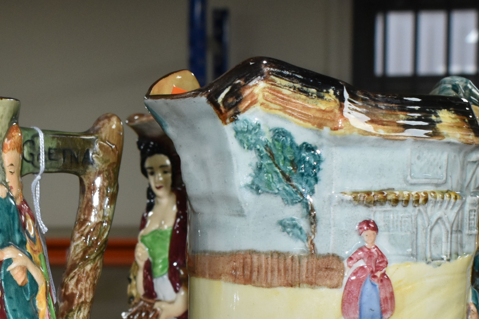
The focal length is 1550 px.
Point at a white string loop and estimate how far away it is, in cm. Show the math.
Pixel: (36, 181)
Edges: (39, 231), (40, 129)
Apparent size = sqrt((40 - 39)^2 + (231 - 129)^2) = 102 px
Physical size: about 4.2 cm
Distance from the camera = focal length * physical size / apparent size = 1550 * 4.2 / 102 = 63.8 cm
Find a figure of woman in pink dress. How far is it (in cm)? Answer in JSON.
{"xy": [367, 284], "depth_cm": 55.3}
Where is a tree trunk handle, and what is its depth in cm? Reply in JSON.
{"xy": [86, 228], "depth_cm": 63.3}
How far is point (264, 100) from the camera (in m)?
0.55
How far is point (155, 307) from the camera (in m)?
0.77
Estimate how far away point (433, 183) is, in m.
0.56
